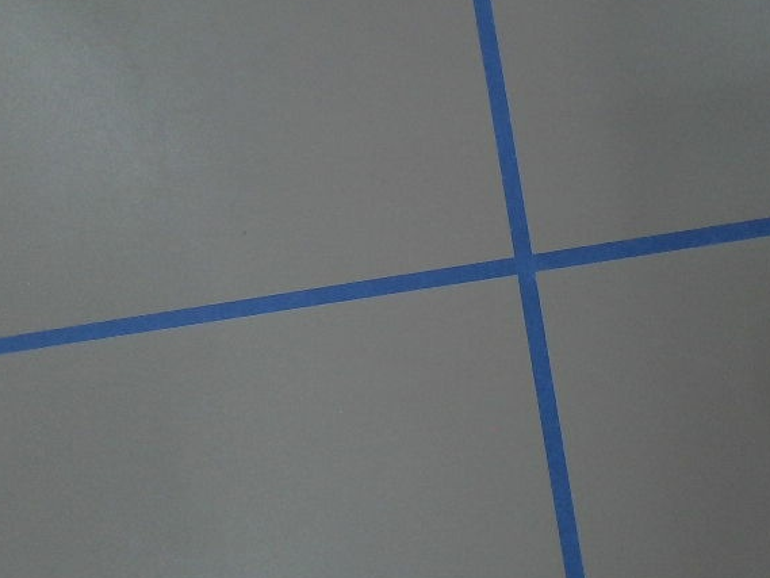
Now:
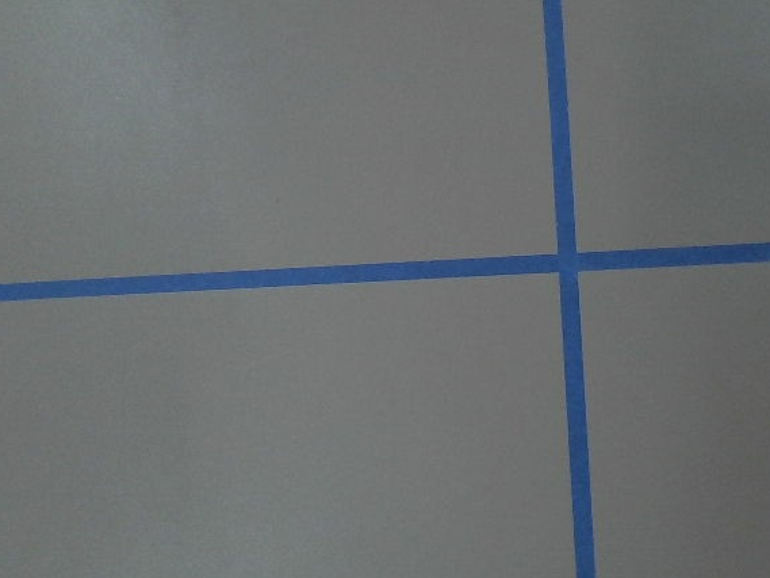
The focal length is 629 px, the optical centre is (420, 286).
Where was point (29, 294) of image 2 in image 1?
[16, 346]
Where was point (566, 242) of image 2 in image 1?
[521, 245]
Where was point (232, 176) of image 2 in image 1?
[199, 215]
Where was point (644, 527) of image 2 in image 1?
[624, 510]
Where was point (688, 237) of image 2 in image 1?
[635, 229]
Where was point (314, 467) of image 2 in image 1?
[303, 485]
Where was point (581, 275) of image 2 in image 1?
[538, 275]
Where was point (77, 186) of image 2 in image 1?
[53, 238]
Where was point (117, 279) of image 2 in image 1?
[98, 324]
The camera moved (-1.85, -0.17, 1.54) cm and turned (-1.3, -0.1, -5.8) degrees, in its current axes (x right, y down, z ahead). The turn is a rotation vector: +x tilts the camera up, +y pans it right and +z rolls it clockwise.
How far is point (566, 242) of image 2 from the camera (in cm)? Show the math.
Same point in image 1: (521, 245)
Lens distortion: small
With the camera's turn undone = (521, 245) rotated by (1.3, 0.1, 5.8) degrees = (527, 241)
Disparity in x = 527 - 566 = -39 px
Pixels from centre = 527 - 420 = 107 px
Depth = (focal length * move right - pixels from centre * move ahead) / disparity = (629 * (-1.85) - 107 * 1.54) / (-39) = (-1163.65 - 164.78) / (-39) = -1328.43 / (-39) = 34.1 cm
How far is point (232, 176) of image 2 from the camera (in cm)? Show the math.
Same point in image 1: (199, 215)
Lens distortion: small
With the camera's turn undone = (199, 215) rotated by (1.3, 0.1, 5.8) degrees = (209, 179)
Disparity in x = 209 - 232 = -23 px
Pixels from centre = 209 - 420 = -211 px
Depth = (focal length * move right - pixels from centre * move ahead) / disparity = (629 * (-1.85) - (-211) * 1.54) / (-23) = (-1163.65 - (-324.94)) / (-23) = -838.71 / (-23) = 36.5 cm
